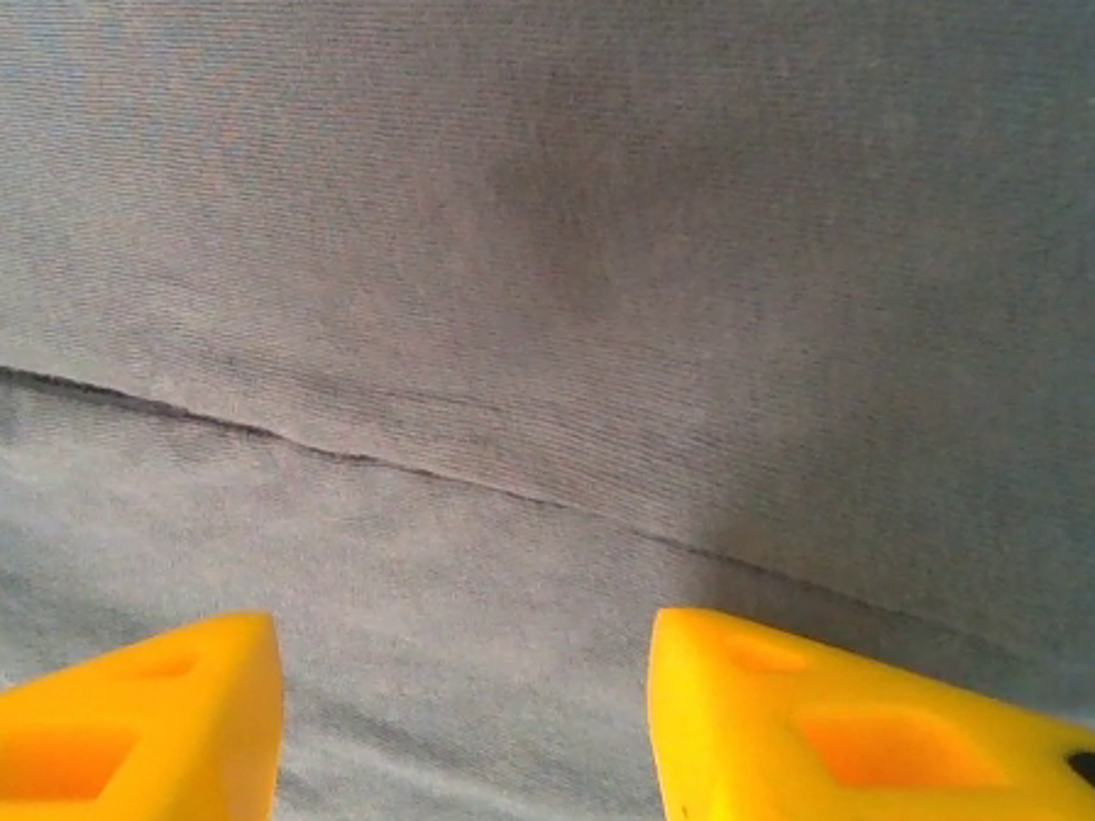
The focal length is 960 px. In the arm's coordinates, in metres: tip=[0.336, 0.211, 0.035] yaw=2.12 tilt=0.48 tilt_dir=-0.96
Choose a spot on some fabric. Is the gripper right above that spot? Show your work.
Fabric: pixel (678, 130)
Spot straight below the gripper: (554, 516)
Offset right in the image ~ 0.010 m
Offset up in the image ~ 0.048 m
Image right, in the arm's axes = (cos(yaw), sin(yaw)) = (cos(2.12), sin(2.12)) = (-0.522, 0.853)
Image up, in the arm's axes = (-sin(yaw), cos(yaw)) = (-0.853, -0.522)
Move = offset right * image right + offset up * image up = 0.010 * (-0.522, 0.853) + 0.048 * (-0.853, -0.522) = (-0.046, -0.017) m
Goal = tip + move = (0.336, 0.211) + (-0.046, -0.017) = (0.290, 0.194) m
Length of the move = sqrt((-0.046)**2 + (-0.017)**2) = 0.049 m
Lined up (within 0.02 m)? 0.049 >= 0.02, so no
